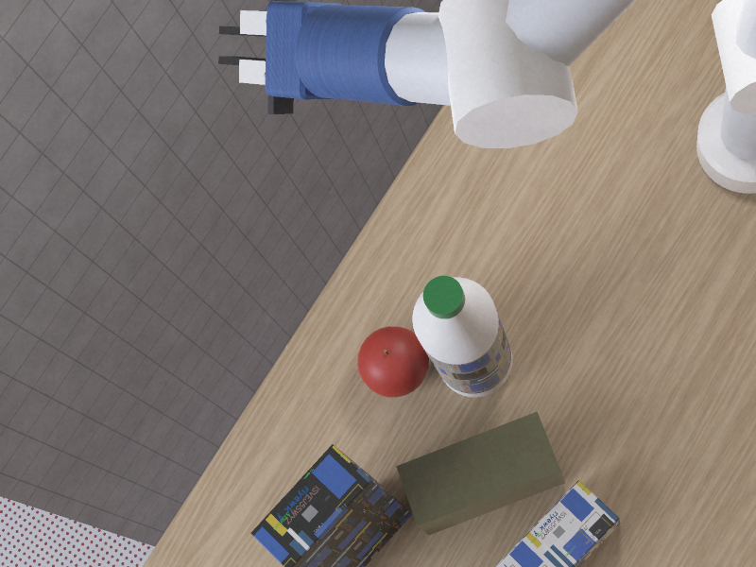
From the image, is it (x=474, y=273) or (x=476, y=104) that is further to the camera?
(x=474, y=273)

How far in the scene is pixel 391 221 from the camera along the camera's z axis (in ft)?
4.108

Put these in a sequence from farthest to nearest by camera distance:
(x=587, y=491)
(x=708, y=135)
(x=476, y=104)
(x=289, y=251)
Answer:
(x=289, y=251)
(x=708, y=135)
(x=587, y=491)
(x=476, y=104)

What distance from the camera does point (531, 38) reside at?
0.734 m

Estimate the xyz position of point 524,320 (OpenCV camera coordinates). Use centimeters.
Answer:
(12.9, 3.3, 120.1)

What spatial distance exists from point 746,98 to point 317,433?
465 millimetres

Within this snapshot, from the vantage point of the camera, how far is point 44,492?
1.684 m

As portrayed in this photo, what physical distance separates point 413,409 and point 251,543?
0.183m

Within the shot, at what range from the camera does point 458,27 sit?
29.64 inches

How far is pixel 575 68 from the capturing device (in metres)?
1.263

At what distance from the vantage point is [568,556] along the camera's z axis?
1099 mm

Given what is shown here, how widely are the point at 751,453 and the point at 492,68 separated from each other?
53.6cm

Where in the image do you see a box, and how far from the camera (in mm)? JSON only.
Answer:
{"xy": [332, 517], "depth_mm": 990}

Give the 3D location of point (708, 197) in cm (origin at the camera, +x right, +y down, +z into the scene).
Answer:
(29.2, -7.6, 120.3)

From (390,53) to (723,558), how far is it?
552mm

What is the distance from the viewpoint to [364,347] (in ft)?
3.842

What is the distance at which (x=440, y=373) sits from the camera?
3.764ft

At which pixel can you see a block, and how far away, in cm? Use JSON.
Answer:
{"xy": [480, 474], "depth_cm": 110.6}

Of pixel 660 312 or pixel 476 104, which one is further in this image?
pixel 660 312
